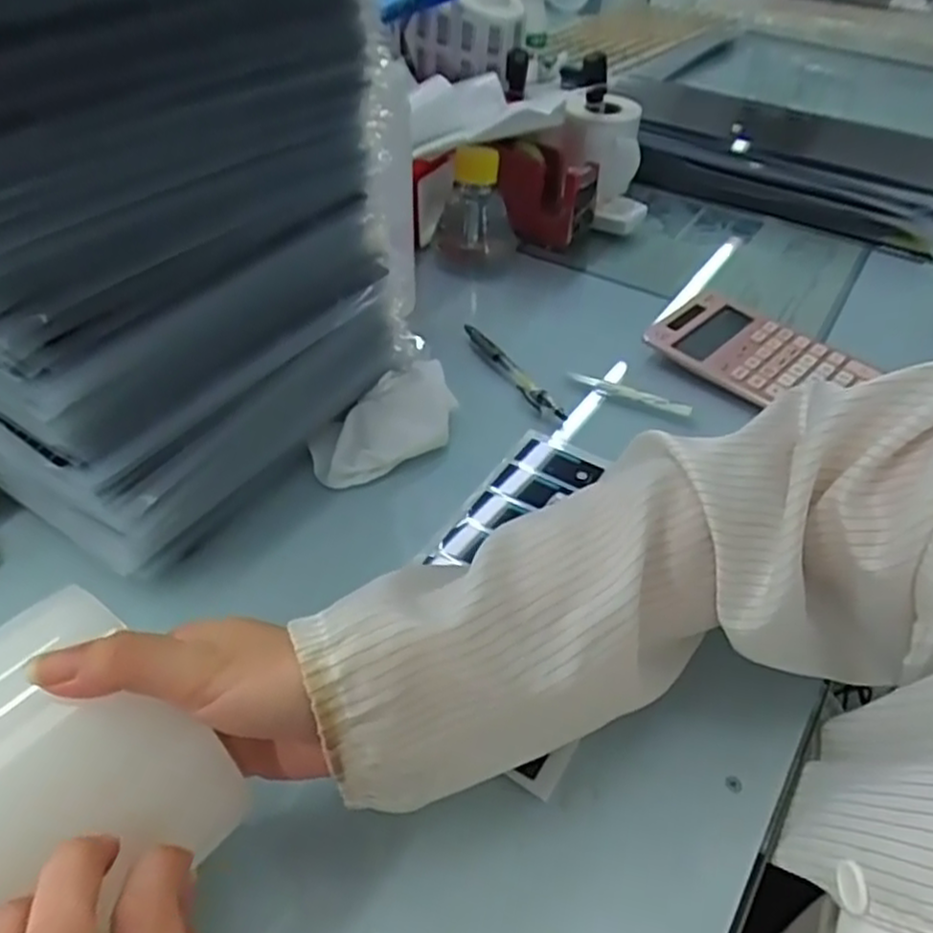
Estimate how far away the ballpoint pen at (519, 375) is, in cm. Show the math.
Edges: (465, 324), (563, 422)
Physical span across the view ~ 11.3 cm
Span in pixels = sqrt((563 - 465)**2 + (422 - 324)**2) = 139 px
Focal length ~ 740 px
Depth = focal length * physical span / span in pixels = 740 * 11.3 / 139 = 60.2 cm
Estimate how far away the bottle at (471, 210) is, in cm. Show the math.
Edges: (473, 146), (473, 273)
Physical span across the view ~ 12.8 cm
Span in pixels = 273 - 146 = 127 px
Depth = focal length * physical span / span in pixels = 740 * 12.8 / 127 = 74.6 cm
